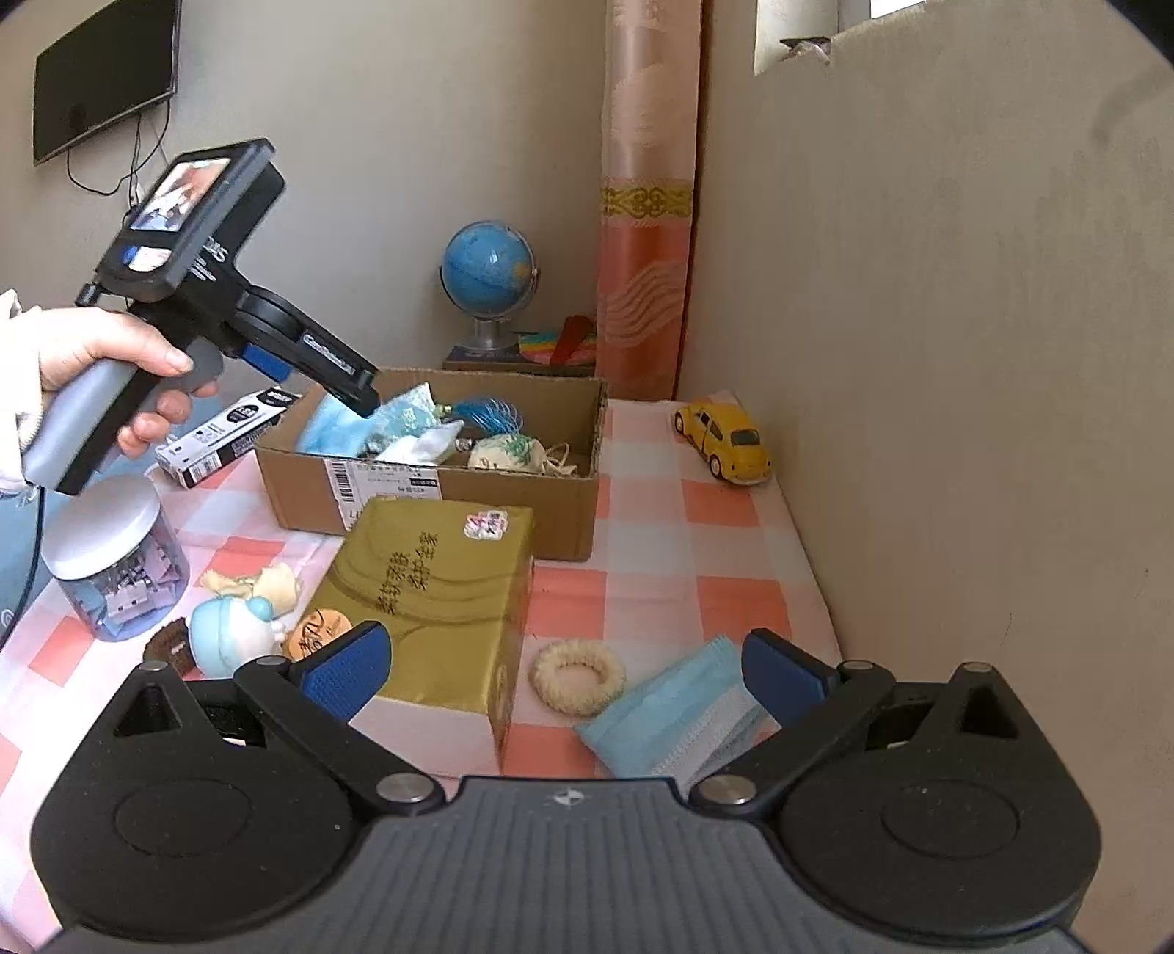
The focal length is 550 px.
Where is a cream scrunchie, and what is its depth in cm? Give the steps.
Pixel: (588, 654)
Edge pixels: (530, 678), (625, 678)
Span in the image = 625 - 530 = 95 px
Actual span: about 4.7 cm
Distance = focal length * actual span / span in the image = 550 * 4.7 / 95 = 27.2 cm
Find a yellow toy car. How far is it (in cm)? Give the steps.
Pixel: (723, 432)
Edge pixels: (705, 458), (750, 420)
Span in the image = sqrt((750 - 705)^2 + (458 - 420)^2) = 59 px
Actual span: about 4.9 cm
Distance = focal length * actual span / span in the image = 550 * 4.9 / 59 = 45.7 cm
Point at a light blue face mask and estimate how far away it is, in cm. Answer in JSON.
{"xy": [682, 723], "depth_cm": 21.5}
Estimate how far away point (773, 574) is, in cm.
33.5
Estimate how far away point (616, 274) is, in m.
0.825
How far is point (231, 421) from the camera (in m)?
0.463
